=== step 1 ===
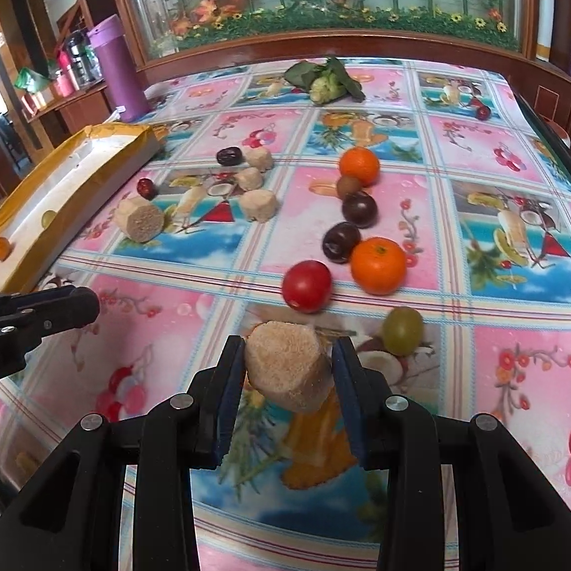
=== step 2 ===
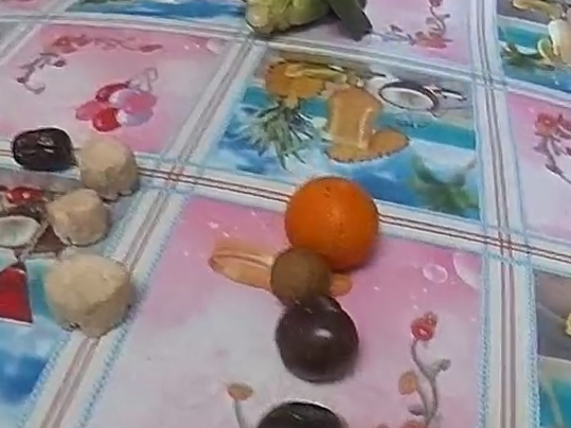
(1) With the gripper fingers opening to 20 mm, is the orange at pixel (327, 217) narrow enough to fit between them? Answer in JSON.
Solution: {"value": false}
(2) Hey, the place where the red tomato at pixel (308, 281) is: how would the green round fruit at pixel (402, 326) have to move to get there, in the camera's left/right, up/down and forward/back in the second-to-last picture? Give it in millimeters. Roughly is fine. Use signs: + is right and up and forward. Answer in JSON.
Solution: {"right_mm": -48, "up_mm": 23, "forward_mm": 20}
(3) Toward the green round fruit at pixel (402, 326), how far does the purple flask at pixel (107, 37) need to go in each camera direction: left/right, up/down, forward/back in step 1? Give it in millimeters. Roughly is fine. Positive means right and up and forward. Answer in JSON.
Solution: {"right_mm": 371, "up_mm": -429, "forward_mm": -203}
